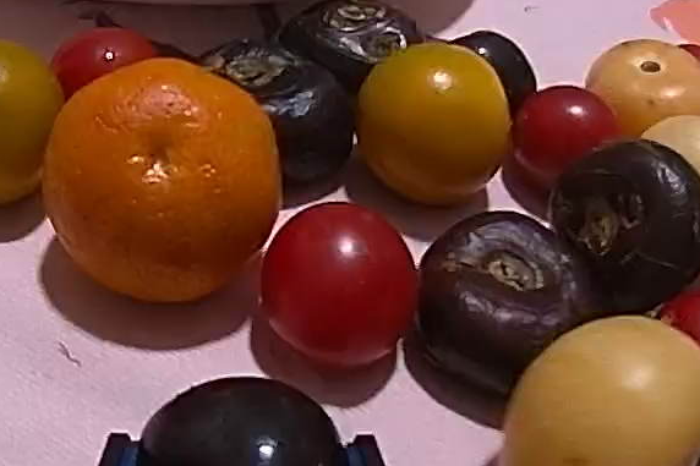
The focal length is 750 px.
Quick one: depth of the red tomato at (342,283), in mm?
I'd estimate 133 mm.
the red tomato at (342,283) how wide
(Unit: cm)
About 3.0 cm, judging by the image.
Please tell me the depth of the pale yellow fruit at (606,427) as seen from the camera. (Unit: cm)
About 10.1 cm.
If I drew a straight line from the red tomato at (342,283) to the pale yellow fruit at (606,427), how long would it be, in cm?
I'd say 5.3 cm.
